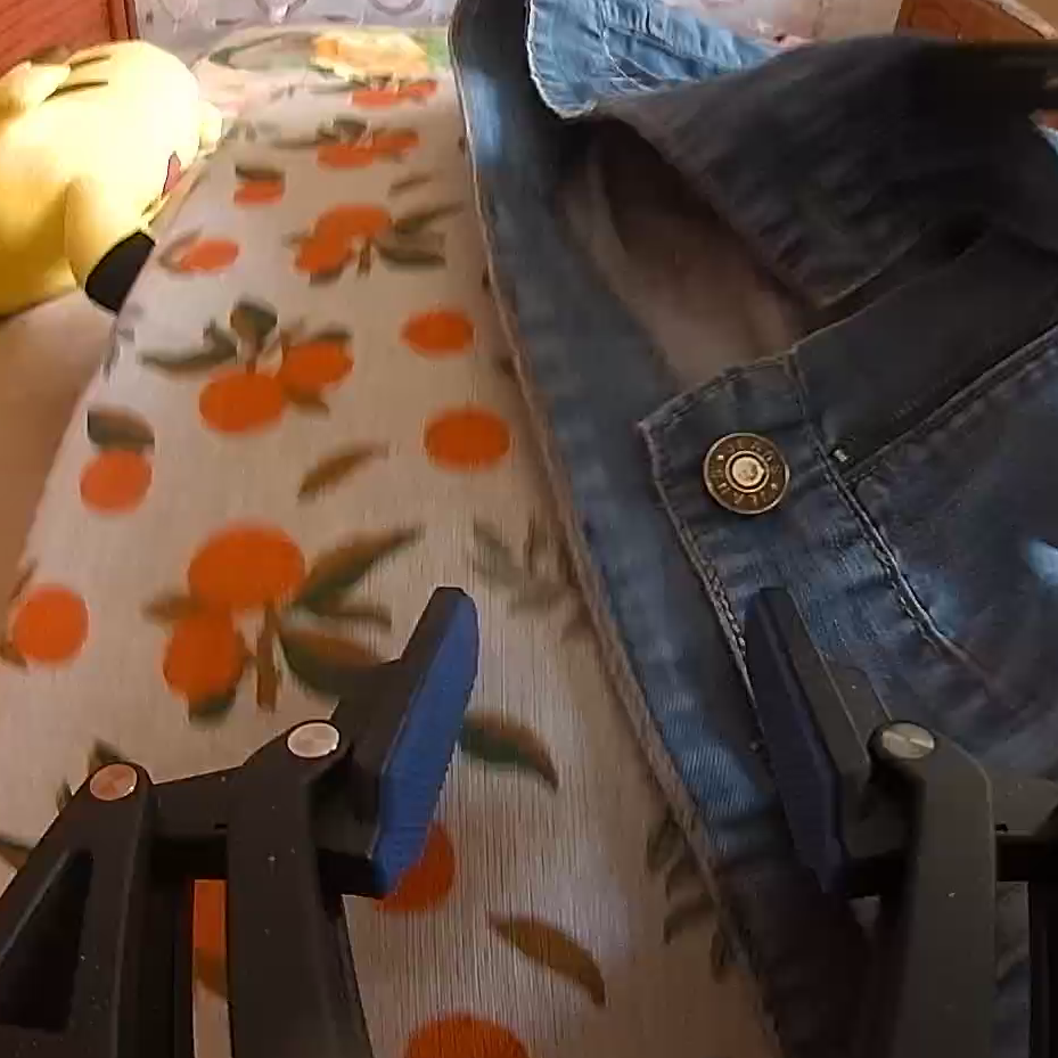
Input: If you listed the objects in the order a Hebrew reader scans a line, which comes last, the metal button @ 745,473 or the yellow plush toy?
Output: the yellow plush toy
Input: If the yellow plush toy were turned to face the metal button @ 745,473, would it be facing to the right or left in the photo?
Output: right
